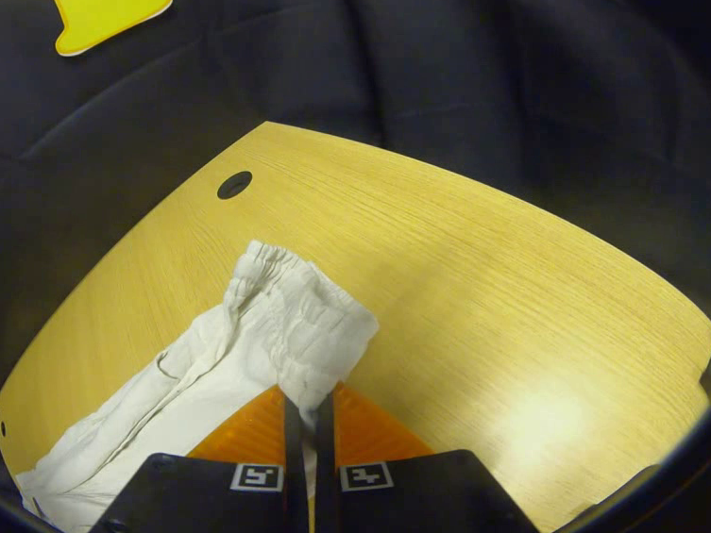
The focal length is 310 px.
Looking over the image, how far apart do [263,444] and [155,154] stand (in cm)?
45.0

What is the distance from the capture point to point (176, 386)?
0.508 feet

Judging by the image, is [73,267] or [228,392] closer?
[228,392]

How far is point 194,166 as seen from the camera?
0.412 meters

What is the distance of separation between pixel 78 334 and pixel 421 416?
1.362 feet

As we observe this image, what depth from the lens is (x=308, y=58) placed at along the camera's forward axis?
1.290ft

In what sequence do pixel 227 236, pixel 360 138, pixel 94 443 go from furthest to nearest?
pixel 360 138 → pixel 227 236 → pixel 94 443

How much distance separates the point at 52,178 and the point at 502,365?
1.707 ft

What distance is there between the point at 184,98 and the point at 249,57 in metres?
0.130

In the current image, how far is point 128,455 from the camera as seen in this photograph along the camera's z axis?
0.118m

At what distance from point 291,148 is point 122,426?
38.5 cm

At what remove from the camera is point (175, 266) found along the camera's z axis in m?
0.283

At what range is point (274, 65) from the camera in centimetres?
37.9

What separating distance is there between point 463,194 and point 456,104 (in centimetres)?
29.4

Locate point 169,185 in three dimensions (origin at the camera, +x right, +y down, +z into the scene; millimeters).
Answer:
(-289, -146, 396)

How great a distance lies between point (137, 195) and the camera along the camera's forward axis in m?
0.362

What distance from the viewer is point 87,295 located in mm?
309

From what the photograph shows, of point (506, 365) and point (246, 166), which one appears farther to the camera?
point (246, 166)

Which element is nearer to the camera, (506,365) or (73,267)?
(506,365)

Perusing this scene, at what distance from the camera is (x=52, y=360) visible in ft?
0.826

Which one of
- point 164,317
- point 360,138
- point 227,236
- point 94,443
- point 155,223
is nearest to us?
point 94,443

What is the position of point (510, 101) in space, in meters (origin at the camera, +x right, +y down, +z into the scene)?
(0.252, -0.274, 0.354)

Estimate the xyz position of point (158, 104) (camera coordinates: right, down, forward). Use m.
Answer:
(-0.261, -0.257, 0.294)
